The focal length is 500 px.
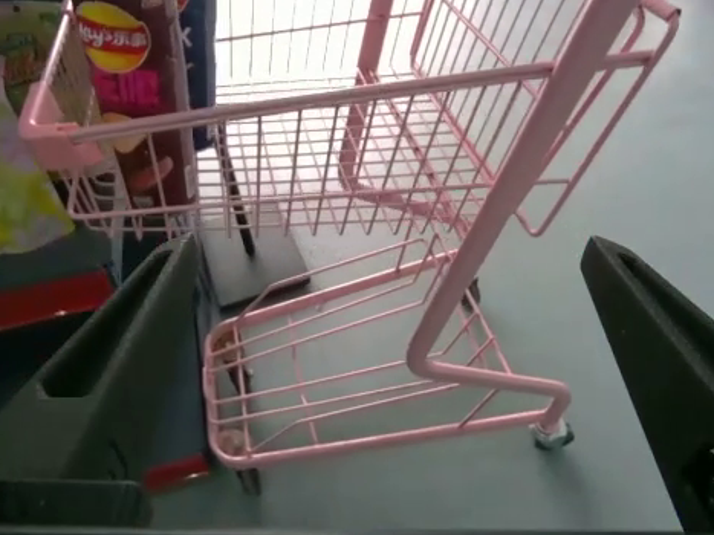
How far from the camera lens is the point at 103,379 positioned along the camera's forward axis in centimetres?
7.3

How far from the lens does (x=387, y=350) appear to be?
1.073 meters

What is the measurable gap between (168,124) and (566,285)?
3.663ft

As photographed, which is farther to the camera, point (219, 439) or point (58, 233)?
point (219, 439)

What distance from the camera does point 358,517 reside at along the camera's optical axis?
0.873 m

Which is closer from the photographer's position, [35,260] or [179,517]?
[35,260]

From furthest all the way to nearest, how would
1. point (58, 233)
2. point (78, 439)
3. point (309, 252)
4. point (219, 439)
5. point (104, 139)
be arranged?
point (309, 252) → point (219, 439) → point (58, 233) → point (104, 139) → point (78, 439)

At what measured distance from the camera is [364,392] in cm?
100.2

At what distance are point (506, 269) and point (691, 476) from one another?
48.60 inches

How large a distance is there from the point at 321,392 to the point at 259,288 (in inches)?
11.85

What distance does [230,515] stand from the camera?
0.859 metres

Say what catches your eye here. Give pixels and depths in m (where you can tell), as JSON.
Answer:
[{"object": "maroon can", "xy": [138, 107], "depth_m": 0.369}, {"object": "cart", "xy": [367, 223]}]

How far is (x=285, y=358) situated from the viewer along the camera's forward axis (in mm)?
1056

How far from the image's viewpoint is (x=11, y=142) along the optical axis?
0.491 meters

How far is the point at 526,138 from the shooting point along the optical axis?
0.393 meters

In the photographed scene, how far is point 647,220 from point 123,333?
5.110ft

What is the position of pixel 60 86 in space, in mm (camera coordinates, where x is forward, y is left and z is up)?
(428, 256, 156)

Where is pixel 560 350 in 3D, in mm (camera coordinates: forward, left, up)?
(1124, -451, -186)
